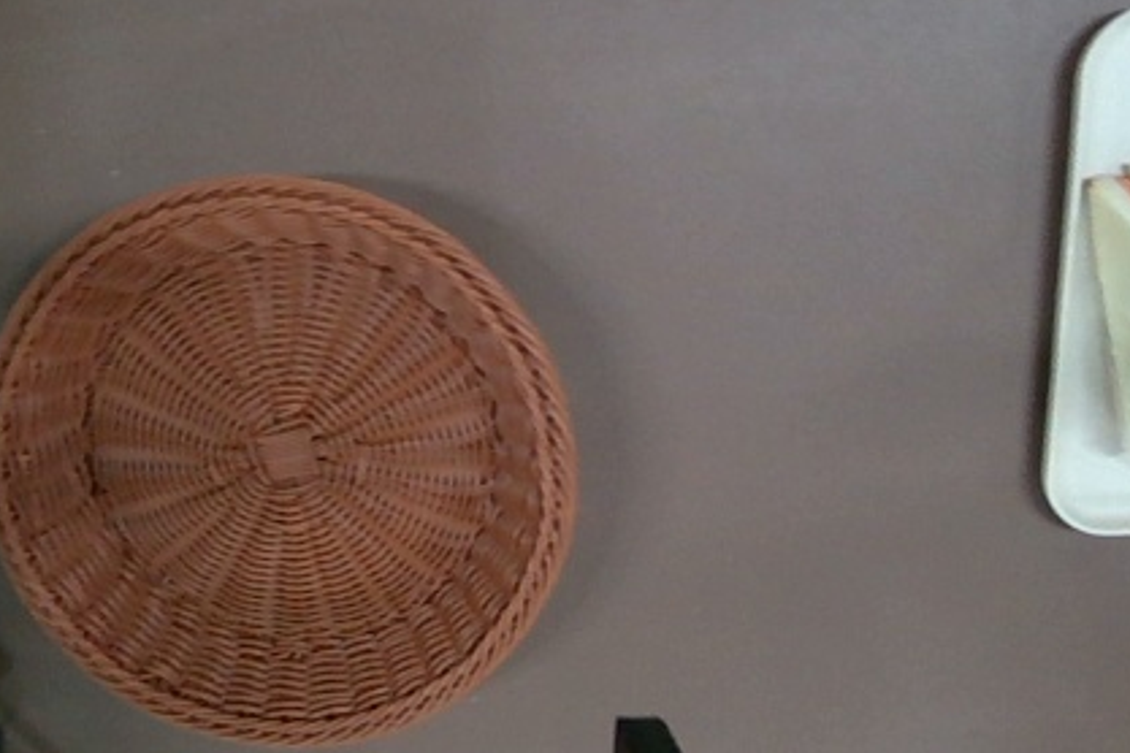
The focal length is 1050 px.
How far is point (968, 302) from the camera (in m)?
0.527
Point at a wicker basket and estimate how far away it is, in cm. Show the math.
Position in the image: (280, 432)
Endpoints: (277, 177), (277, 743)
Span in the image = 743 - 177 = 566 px
Real span ≈ 28.5 cm
Depth = focal length * real span / span in the image = 1050 * 28.5 / 566 = 52.9 cm
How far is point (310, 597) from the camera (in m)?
0.566
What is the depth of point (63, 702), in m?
0.601
